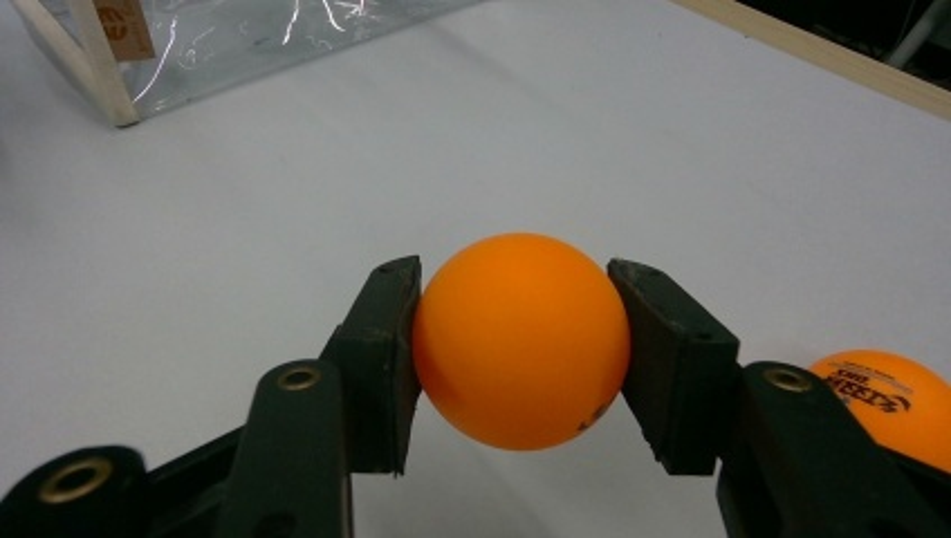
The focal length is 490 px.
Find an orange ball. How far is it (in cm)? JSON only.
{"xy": [519, 323], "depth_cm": 7.2}
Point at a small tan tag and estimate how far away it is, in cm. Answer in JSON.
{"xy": [133, 25], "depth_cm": 22.1}
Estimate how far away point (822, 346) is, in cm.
17.5
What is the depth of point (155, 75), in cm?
25.7
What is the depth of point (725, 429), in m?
0.073
